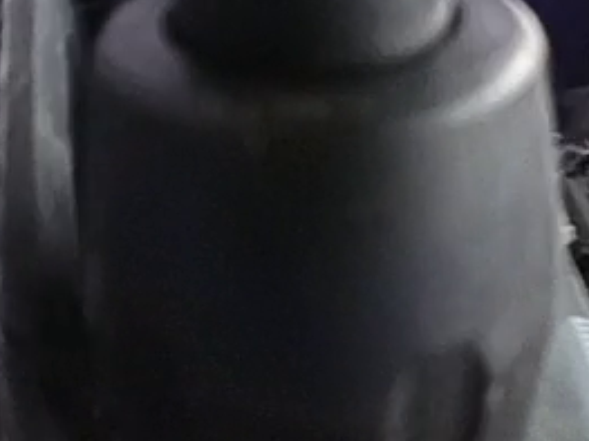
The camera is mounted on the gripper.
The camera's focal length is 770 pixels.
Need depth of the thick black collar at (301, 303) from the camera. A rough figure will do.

~41 millimetres

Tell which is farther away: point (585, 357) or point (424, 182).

Point (585, 357)

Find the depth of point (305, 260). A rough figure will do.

~40 millimetres

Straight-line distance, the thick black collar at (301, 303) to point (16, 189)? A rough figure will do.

~19 millimetres

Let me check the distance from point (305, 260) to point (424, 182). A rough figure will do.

~7 millimetres

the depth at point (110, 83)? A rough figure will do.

~43 millimetres

